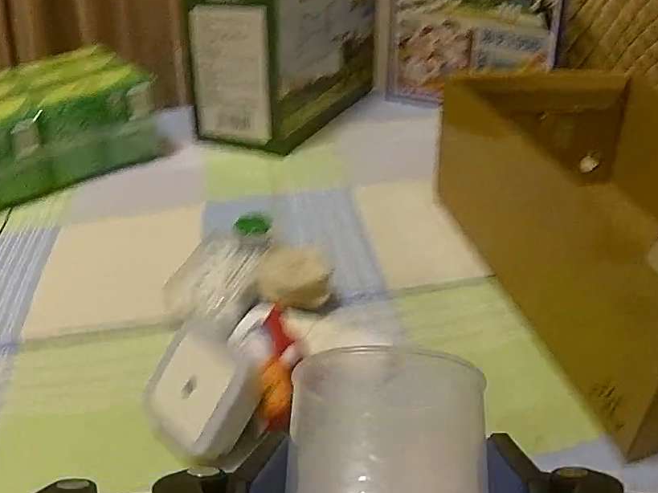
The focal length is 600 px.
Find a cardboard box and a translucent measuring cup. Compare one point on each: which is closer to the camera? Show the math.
Cardboard box: pixel (550, 229), depth ~ 37.4 cm
Translucent measuring cup: pixel (386, 490), depth ~ 12.8 cm
Comparison: 12.8 < 37.4
Answer: translucent measuring cup
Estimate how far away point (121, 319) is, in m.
0.423
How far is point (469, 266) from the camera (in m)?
0.499
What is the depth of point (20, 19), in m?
1.167
